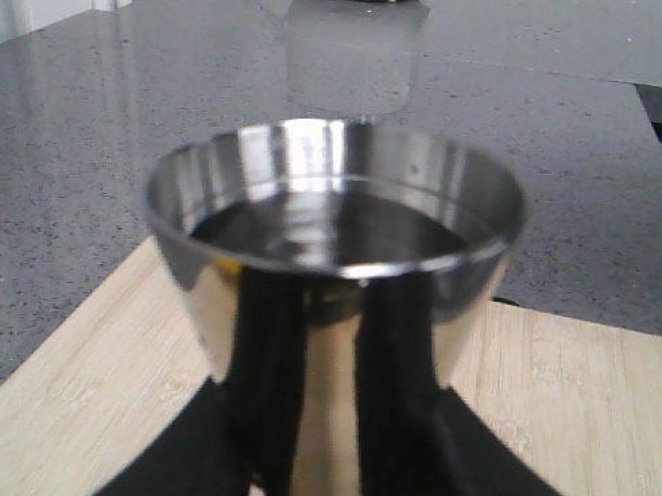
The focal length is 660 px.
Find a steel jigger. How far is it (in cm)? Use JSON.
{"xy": [333, 248], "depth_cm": 10.1}
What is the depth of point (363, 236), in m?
0.102
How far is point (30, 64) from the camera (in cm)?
63.0
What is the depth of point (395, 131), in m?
0.102
